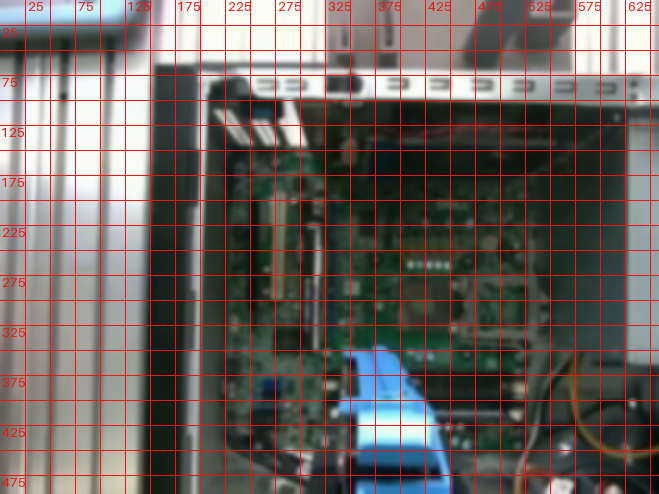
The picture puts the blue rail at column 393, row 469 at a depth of 12.0 centimetres.
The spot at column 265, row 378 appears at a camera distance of 41.7 centimetres.
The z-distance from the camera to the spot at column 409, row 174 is 37.0 centimetres.
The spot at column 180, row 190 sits 27.5 centimetres from the camera.
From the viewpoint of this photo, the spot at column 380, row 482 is 11.8 centimetres away.
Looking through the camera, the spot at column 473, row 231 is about 42.0 centimetres away.
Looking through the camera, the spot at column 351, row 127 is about 36.0 centimetres away.
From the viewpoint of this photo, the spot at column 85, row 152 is 46.2 centimetres away.
